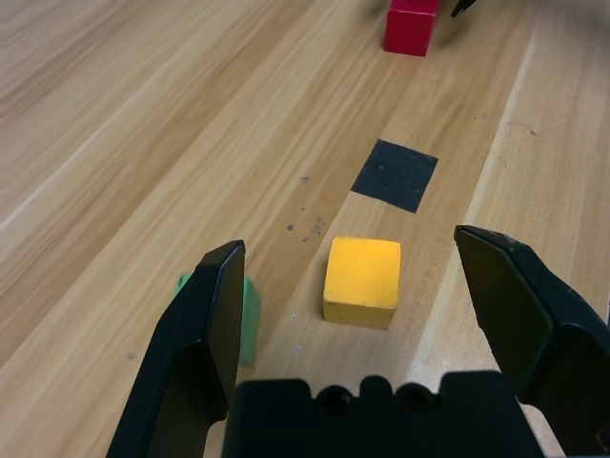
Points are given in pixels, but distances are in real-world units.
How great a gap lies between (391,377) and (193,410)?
0.15 meters

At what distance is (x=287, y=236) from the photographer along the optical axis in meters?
0.26

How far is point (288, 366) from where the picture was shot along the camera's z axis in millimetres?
214

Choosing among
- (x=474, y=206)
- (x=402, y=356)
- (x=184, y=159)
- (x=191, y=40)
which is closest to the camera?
(x=402, y=356)

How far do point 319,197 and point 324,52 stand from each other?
170 mm

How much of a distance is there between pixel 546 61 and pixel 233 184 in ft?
0.96

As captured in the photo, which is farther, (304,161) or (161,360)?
(304,161)

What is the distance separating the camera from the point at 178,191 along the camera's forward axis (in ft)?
0.94

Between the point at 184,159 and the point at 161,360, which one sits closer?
the point at 161,360

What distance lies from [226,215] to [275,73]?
15.6 cm

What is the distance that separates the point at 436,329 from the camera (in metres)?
0.22

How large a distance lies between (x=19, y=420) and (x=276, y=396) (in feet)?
0.75

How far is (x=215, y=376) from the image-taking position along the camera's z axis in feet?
0.27

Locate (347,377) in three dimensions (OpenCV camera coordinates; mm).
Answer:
(24, 81, 209)

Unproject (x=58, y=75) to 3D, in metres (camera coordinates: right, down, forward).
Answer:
(-0.243, -0.153, 0.368)

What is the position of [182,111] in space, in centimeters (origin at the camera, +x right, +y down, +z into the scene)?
(-10.8, -10.5, 33.0)

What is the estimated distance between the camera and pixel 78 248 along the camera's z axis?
0.869 ft

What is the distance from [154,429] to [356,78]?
328 mm

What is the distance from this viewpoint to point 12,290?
251mm

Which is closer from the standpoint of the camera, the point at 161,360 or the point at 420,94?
the point at 161,360

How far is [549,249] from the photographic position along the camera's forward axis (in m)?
0.24

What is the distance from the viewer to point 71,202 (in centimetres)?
28.6

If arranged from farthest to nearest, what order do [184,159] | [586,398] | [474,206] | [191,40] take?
[191,40] > [184,159] > [474,206] > [586,398]
